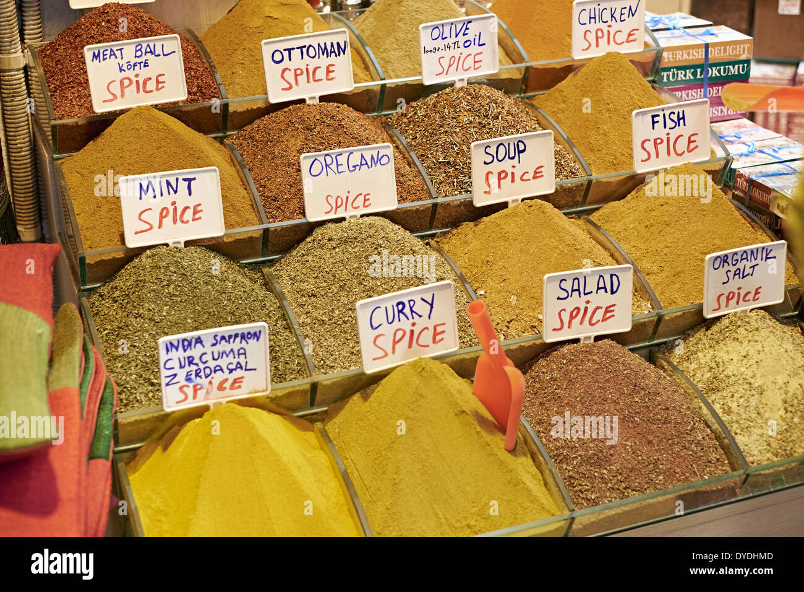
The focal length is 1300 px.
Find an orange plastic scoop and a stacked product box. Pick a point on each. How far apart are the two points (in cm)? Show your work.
Orange plastic scoop: pixel (497, 376), depth ≈ 154.3 cm
Stacked product box: pixel (704, 64), depth ≈ 224.5 cm
Offset in the image plane ≈ 64.3 cm
Depth offset = 224.5 - 154.3 = 70.2 cm
Straight-line distance = √(offset in the image plane² + depth offset²) = √(64.3² + 70.2²) = 95.2 cm
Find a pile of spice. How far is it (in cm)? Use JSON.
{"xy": [434, 457], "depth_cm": 150.9}
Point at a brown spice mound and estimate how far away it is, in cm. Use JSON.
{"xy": [522, 261], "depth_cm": 178.3}
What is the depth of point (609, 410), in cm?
160.4
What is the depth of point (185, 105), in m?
1.853
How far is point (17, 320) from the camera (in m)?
1.425
